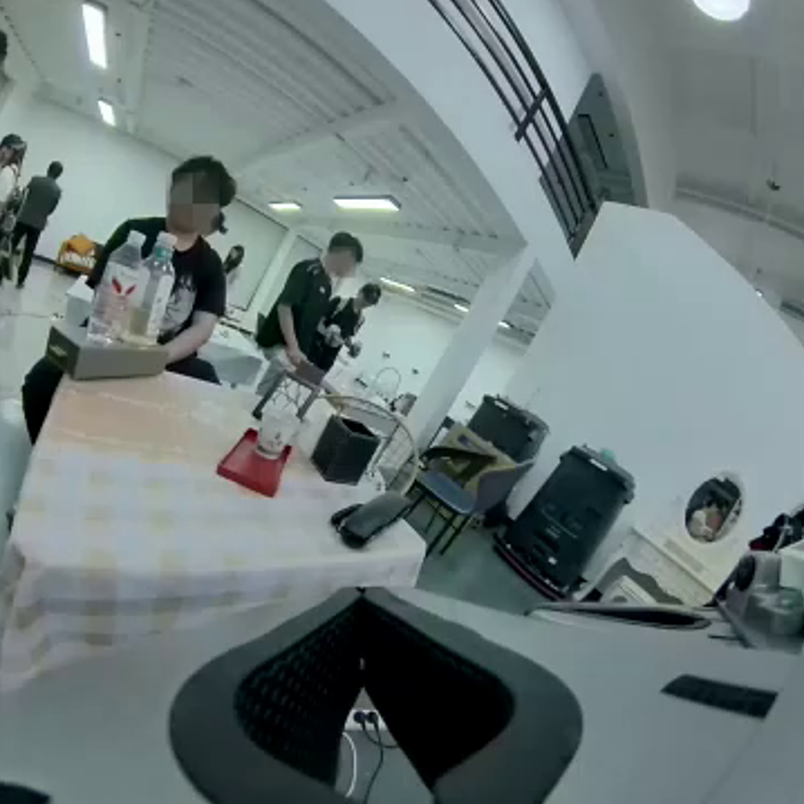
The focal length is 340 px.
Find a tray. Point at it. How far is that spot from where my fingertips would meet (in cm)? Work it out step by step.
Where the fingertips would meet: at (379, 580), depth ≈ 11.0 cm
Tray: at (251, 469), depth ≈ 56.3 cm
Ahead = object depth - fingertip depth = 56.3 - 11.0 = 45.3 cm
Right of the fingertips ≈ -18.8 cm
Down from the fingertips ≈ 2.2 cm
Total distance = √(ahead² + right² + down²) = √(45.3² + (-18.8)² + 2.2²) = 49.1 cm
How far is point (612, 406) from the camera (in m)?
2.49
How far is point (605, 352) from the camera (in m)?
2.62
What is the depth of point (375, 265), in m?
5.14
